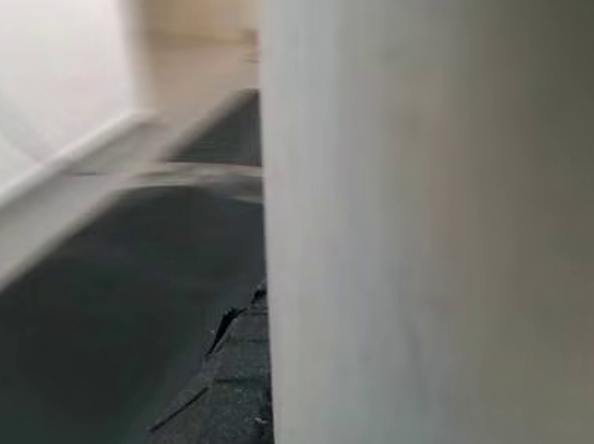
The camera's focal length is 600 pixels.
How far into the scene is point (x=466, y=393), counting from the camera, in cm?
5.3 cm
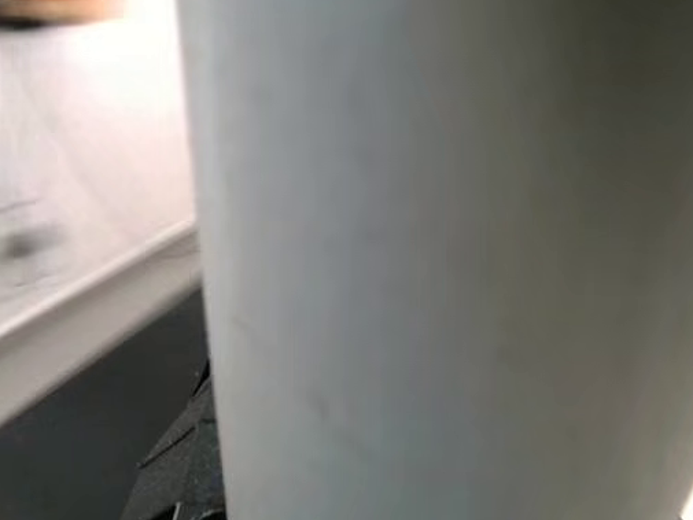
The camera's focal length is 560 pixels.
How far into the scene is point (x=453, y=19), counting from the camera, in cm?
3.9 cm
